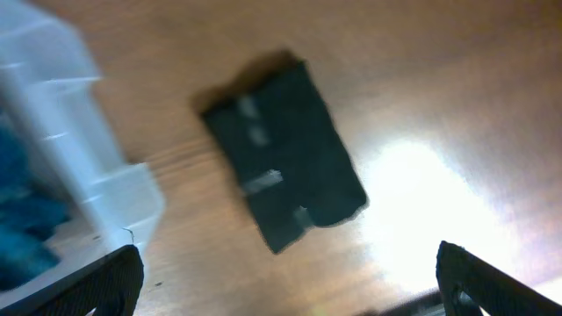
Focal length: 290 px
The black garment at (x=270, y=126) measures 12 cm across.
